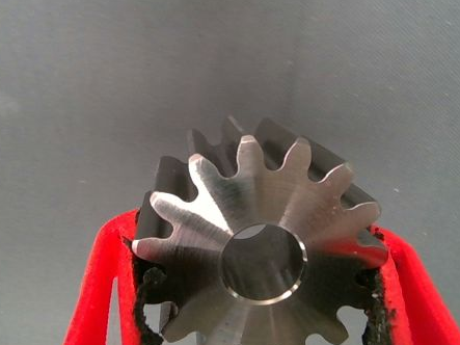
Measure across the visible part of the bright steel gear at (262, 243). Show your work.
Actual span ≈ 3.9 cm
Endpoints: (198, 341), (309, 175)
Span in the image = √((309 - 198)² + (341 - 175)²) = 200 px
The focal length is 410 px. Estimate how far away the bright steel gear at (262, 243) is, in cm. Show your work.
Distance from the camera = focal length × actual span / span in the image = 410 × 3.9 / 200 = 8.0 cm
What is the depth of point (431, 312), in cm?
6.7
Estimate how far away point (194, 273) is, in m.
0.075
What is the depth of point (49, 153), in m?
0.195
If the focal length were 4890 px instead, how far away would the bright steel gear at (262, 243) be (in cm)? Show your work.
Distance from the camera = focal length × actual span / span in the image = 4890 × 3.9 / 200 = 95.4 cm
